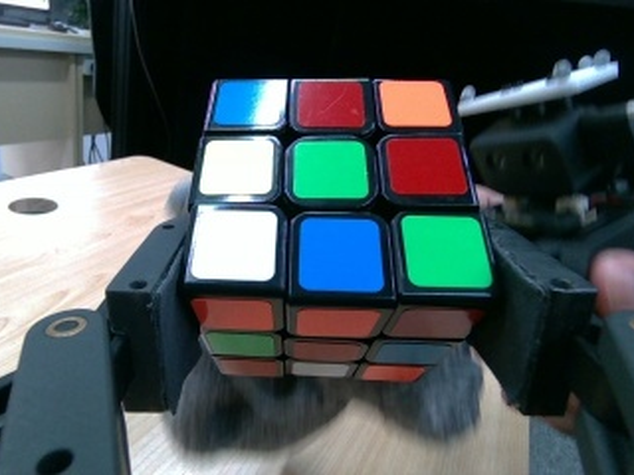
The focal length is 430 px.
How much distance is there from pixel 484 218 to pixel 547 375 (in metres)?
0.03

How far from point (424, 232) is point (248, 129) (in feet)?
0.17

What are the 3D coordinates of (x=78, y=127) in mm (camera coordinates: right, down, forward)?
(-1006, -464, 1730)

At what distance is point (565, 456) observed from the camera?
1.19 metres

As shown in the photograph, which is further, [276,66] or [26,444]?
[276,66]

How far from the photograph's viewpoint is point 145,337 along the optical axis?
0.245 ft

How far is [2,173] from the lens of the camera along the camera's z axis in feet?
6.11

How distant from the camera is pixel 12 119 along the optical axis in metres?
1.51

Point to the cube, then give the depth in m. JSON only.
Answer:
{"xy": [337, 228], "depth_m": 0.091}

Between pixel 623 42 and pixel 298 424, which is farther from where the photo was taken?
pixel 623 42

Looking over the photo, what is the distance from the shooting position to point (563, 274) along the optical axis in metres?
0.08

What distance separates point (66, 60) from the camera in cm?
162.5

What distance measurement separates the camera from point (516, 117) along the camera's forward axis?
0.613 feet

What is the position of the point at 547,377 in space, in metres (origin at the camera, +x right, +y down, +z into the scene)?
(0.040, 0.025, 0.078)

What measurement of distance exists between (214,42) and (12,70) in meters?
0.78

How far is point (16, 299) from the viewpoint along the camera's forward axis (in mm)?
313

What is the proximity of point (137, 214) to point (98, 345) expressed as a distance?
46.4 centimetres

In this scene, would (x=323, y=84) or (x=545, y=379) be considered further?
(x=323, y=84)
